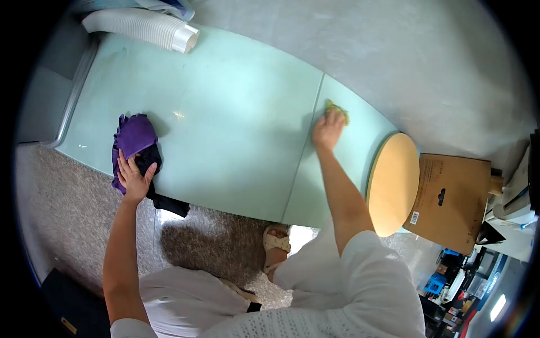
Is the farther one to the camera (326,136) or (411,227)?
(411,227)

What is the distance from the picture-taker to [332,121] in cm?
47.1

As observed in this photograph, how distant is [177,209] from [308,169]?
410mm

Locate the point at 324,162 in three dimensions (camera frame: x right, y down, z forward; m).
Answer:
(0.113, -0.029, 0.424)

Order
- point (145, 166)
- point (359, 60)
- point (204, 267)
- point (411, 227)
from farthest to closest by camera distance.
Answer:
point (411, 227), point (204, 267), point (359, 60), point (145, 166)

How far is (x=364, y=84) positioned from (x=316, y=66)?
170mm

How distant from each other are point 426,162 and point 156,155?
1.170m

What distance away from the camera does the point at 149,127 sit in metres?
0.303

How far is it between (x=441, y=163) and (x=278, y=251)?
93.4 cm

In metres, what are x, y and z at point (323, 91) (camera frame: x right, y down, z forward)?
(0.141, -0.260, 0.491)

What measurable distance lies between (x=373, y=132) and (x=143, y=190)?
75.5 centimetres

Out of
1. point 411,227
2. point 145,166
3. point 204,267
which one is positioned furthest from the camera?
point 411,227

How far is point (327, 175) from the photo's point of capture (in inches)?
15.92

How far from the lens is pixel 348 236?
293 millimetres

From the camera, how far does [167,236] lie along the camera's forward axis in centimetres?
46.2

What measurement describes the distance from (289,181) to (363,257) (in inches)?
12.42

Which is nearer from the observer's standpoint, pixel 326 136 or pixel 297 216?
pixel 326 136

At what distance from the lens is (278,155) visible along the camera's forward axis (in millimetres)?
471

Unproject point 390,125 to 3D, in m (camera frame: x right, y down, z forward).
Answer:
(0.480, -0.207, 0.614)

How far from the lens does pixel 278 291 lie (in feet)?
2.087

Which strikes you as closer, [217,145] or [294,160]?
[217,145]

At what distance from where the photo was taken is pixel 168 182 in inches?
15.34

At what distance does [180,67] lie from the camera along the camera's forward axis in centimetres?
33.8
